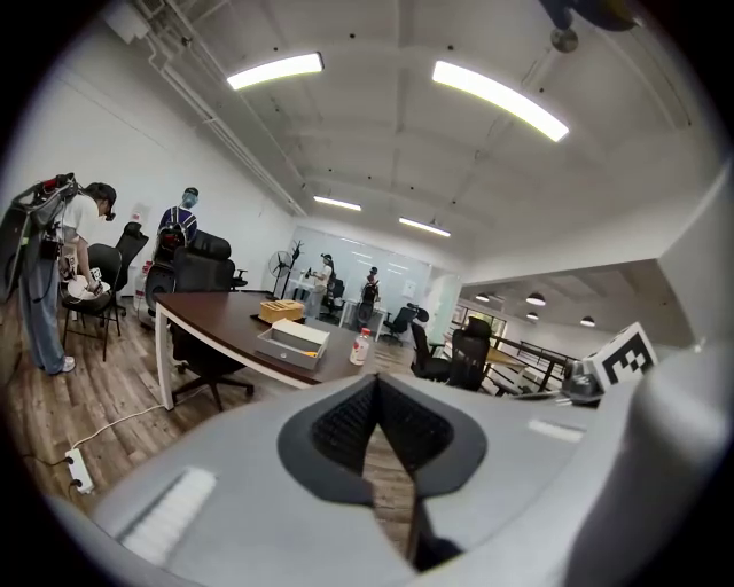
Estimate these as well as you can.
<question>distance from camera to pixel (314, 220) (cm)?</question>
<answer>499.3 centimetres.</answer>
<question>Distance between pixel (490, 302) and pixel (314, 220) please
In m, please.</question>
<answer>5.760 metres.</answer>
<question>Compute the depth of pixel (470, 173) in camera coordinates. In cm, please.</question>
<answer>260.5 centimetres.</answer>
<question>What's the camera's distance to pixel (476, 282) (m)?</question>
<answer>4.109 metres.</answer>
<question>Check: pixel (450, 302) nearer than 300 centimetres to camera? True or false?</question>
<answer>False.</answer>
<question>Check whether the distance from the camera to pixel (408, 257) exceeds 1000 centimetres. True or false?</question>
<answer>False.</answer>
